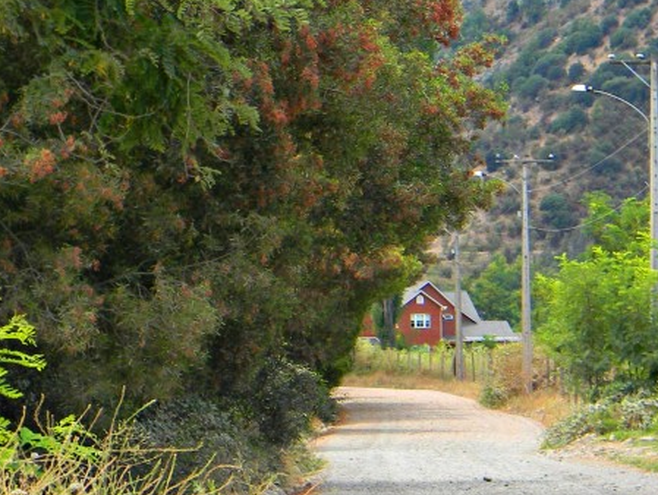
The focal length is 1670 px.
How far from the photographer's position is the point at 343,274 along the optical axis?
1190 inches

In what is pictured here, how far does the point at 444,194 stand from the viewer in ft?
84.7

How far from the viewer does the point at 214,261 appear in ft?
59.5

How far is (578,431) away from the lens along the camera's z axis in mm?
34133

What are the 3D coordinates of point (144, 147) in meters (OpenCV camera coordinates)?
(-1.80, -0.98, 16.23)

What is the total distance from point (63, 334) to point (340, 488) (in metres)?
9.77

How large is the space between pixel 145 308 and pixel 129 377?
71cm

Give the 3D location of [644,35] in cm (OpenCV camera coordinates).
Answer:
(1452, -977, 7723)

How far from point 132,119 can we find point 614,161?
222 feet

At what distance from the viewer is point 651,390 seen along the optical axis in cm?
3502

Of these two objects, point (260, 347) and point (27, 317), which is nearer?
point (27, 317)

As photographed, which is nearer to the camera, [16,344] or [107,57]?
[107,57]

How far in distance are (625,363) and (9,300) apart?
2299 cm

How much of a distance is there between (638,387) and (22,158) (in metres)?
23.8

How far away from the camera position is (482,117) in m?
26.1

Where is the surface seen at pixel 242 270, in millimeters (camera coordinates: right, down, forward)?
(-938, 244, 18141)

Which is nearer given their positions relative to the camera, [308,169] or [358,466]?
[308,169]

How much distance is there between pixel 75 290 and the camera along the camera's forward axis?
15.1 m

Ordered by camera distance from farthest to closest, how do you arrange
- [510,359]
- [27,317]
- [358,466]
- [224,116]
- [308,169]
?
1. [510,359]
2. [358,466]
3. [308,169]
4. [27,317]
5. [224,116]

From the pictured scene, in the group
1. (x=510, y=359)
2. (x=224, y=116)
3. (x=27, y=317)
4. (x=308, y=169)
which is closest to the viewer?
(x=224, y=116)

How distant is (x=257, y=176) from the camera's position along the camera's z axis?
18.4m

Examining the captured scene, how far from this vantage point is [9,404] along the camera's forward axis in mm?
16682

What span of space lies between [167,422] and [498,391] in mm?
41839
